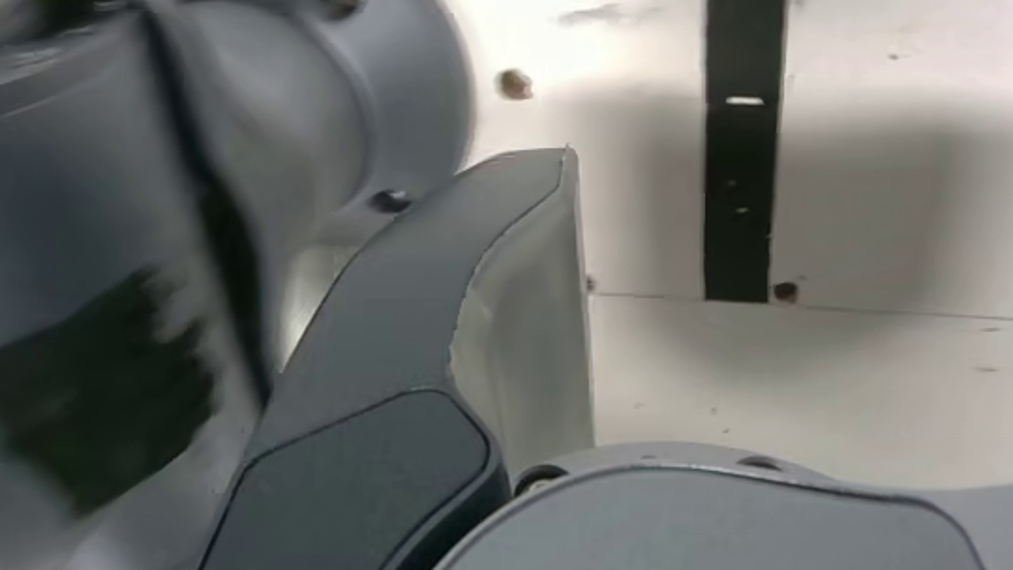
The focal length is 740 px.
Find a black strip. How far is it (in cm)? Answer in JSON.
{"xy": [747, 36], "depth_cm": 18.4}
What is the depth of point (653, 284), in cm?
23.3
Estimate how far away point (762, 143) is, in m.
0.199
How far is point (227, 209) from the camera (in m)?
0.142
